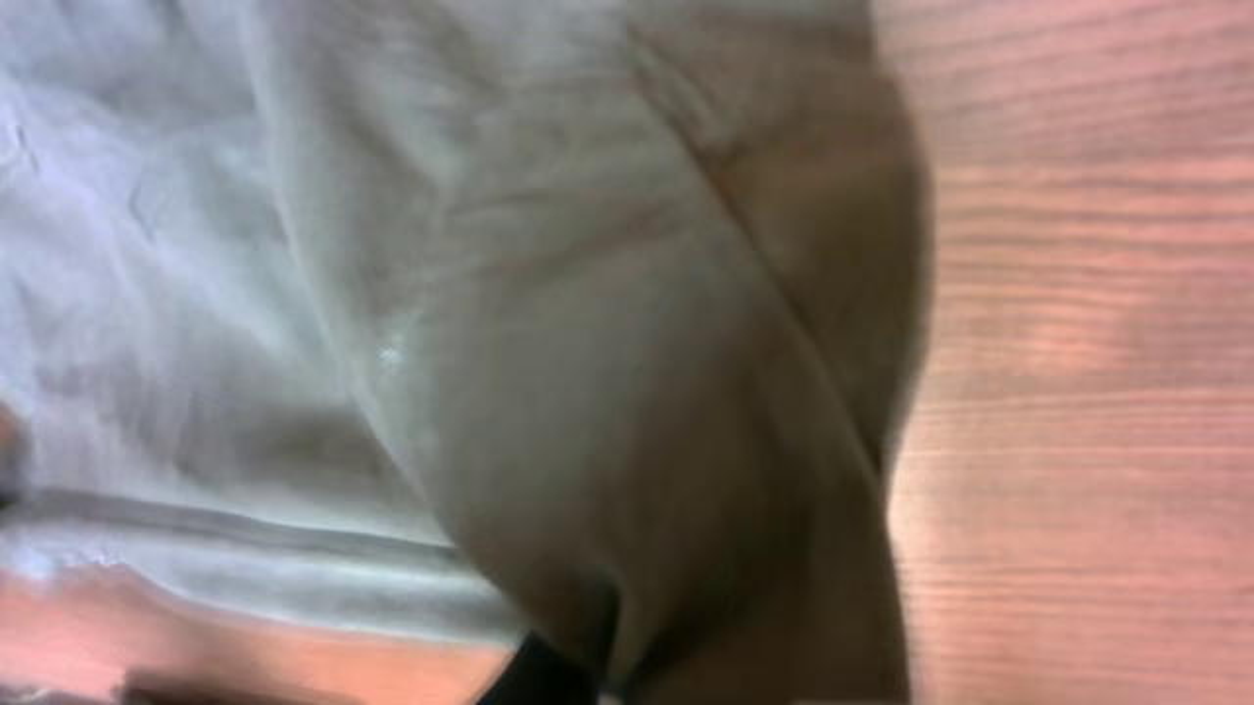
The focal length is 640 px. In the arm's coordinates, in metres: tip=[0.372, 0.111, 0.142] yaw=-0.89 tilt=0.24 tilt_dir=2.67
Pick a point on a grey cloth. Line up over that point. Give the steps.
Grey cloth: pixel (459, 282)
Going straight down, the gripper lands at: (718, 243)
Error right in the picture: about -0.098 m
Error up in the picture: about -0.024 m
Picture right, in the arm's axes = (cos(yaw), sin(yaw)) = (cos(-0.89), sin(-0.89)) = (0.629, -0.777)
Picture up, in the arm's axes = (-sin(yaw), cos(yaw)) = (0.777, 0.629)
Move = error right * picture right + error up * picture up = -0.098 * (0.629, -0.777) + (-0.024) * (0.777, 0.629) = (-0.080, 0.061) m
Goal = tip + move = (0.372, 0.111) + (-0.080, 0.061) = (0.292, 0.172) m
Length of the move = sqrt((-0.080)^2 + 0.061^2) = 0.101 m
Already lined up (within 0.02 m)? 0.101 >= 0.02, so no
